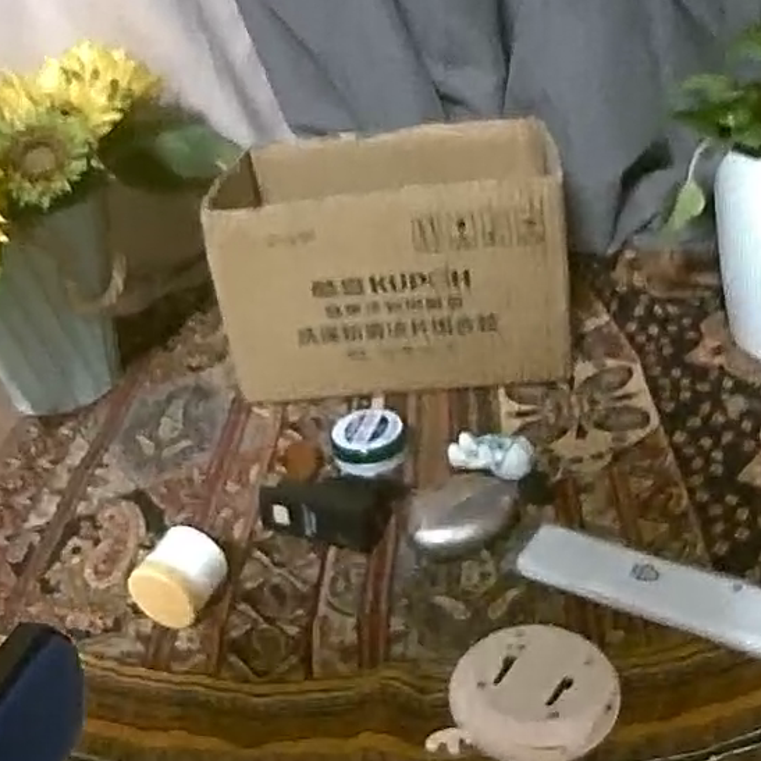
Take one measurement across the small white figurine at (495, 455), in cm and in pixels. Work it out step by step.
Real size: about 5.2 cm
Opposite edges: (447, 451), (533, 459)
Size in pixels = sqrt((533 - 447)^2 + (459 - 451)^2) = 86 px
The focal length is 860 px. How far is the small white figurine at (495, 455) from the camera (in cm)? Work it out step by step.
Depth = focal length * real size / size in pixels = 860 * 5.2 / 86 = 52.0 cm
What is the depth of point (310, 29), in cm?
61.3
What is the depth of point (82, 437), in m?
0.586
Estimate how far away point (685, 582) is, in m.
0.394
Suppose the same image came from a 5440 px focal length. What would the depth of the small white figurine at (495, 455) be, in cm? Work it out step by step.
Depth = focal length * real size / size in pixels = 5440 * 5.2 / 86 = 328.9 cm
